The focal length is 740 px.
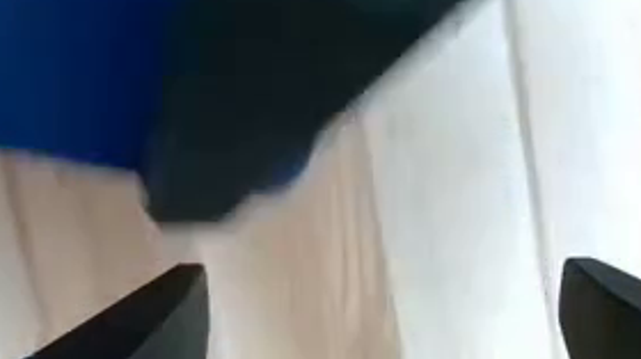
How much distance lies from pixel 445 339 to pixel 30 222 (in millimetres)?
100

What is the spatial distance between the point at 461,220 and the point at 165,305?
10.9 cm

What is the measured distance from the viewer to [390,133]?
17.4 centimetres

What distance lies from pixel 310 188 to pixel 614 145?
3.51 inches

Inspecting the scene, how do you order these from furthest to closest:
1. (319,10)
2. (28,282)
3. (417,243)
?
(417,243), (28,282), (319,10)

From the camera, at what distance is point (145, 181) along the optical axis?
86 millimetres

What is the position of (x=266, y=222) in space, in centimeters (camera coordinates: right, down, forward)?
(-1.2, 1.0, 16.3)

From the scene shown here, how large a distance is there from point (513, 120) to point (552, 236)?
0.033 meters

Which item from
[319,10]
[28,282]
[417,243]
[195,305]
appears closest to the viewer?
[319,10]

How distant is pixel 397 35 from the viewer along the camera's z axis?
3.12 inches

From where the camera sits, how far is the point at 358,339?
0.174 meters

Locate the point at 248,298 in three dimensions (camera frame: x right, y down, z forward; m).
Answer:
(-0.016, 0.026, 0.163)

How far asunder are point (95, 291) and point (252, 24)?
0.095 metres

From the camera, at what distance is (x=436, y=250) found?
0.593 feet

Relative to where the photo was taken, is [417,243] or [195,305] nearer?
[195,305]

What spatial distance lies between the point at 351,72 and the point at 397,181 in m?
0.095

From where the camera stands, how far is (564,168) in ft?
0.638

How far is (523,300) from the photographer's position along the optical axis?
0.192m

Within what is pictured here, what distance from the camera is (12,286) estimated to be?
0.144m

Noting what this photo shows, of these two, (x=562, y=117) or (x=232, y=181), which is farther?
(x=562, y=117)

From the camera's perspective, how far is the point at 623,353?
0.290 feet

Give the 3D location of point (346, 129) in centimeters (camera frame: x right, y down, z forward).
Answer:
(0.6, -1.2, 17.0)

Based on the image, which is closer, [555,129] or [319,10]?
[319,10]
